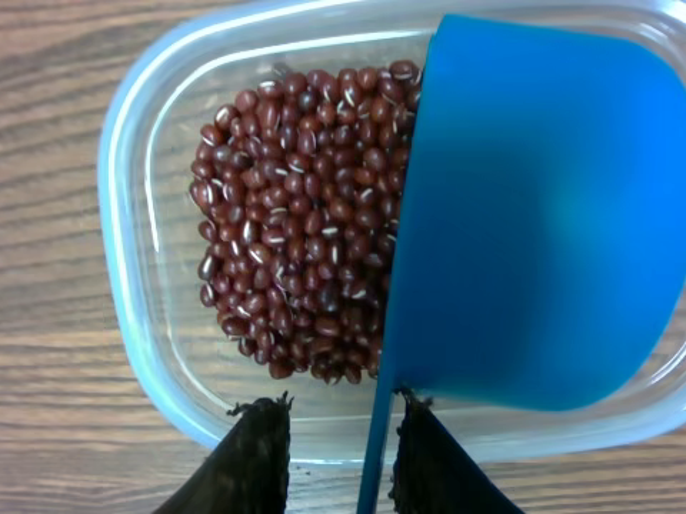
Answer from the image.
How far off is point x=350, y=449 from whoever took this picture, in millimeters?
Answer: 199 mm.
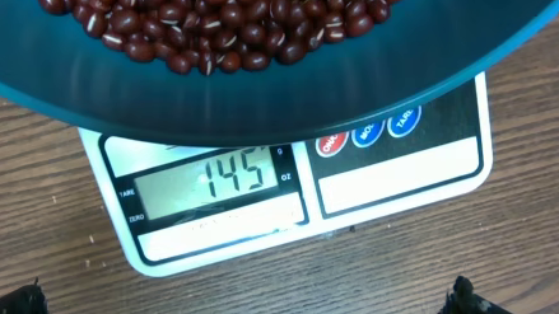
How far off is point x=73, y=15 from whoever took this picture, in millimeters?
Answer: 115 mm.
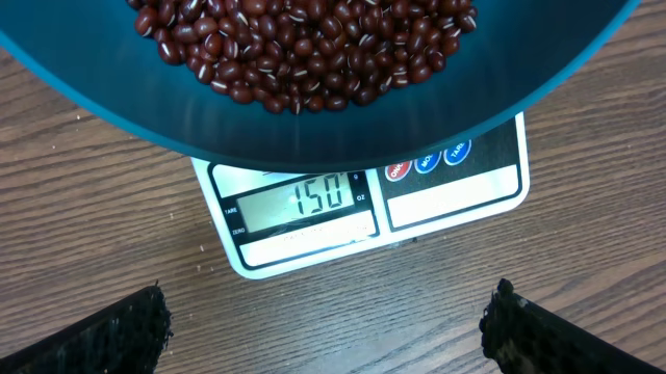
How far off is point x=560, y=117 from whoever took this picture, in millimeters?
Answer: 178 mm.
